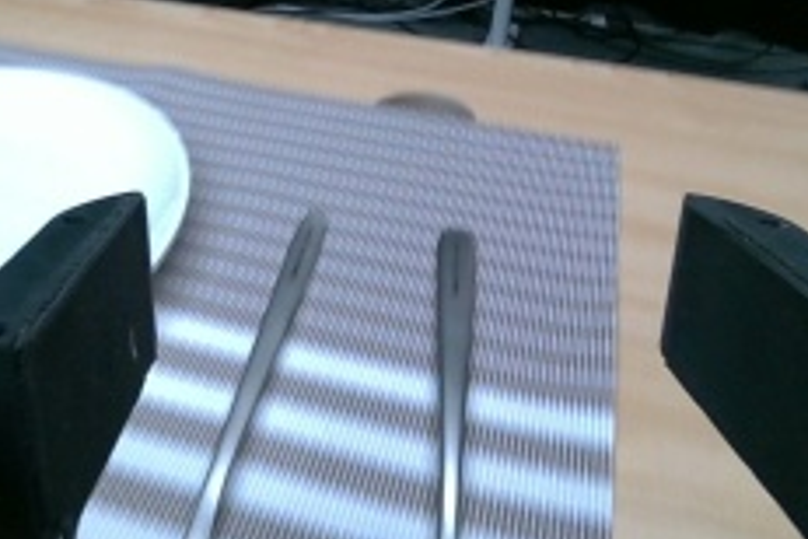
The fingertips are 11 centimetres off the tabletop.
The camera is 18 centimetres above the tabletop.
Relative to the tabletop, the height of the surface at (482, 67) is 0 centimetres.
